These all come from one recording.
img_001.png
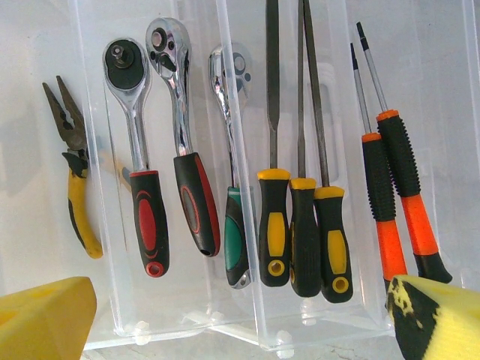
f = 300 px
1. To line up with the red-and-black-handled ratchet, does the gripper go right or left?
Left.
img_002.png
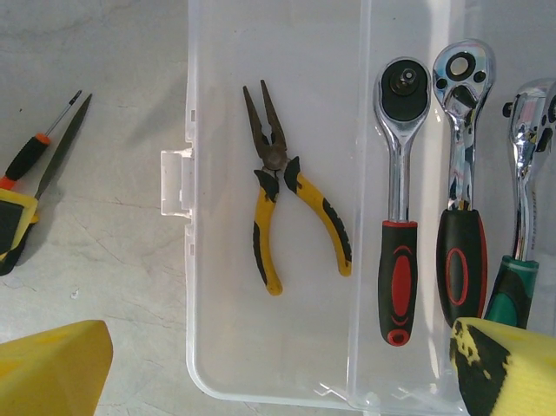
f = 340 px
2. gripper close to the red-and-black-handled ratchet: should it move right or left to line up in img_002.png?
Right.
